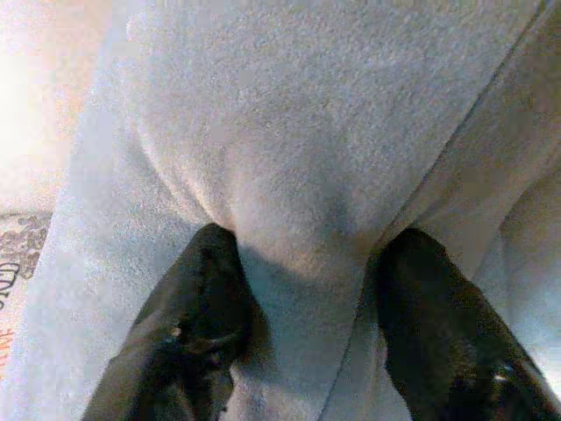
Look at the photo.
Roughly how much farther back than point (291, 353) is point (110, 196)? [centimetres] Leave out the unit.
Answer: 3.1
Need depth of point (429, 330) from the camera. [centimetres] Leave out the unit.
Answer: 6.5
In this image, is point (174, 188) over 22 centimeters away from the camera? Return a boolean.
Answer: false
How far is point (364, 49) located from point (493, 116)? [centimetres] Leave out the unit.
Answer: 2.6
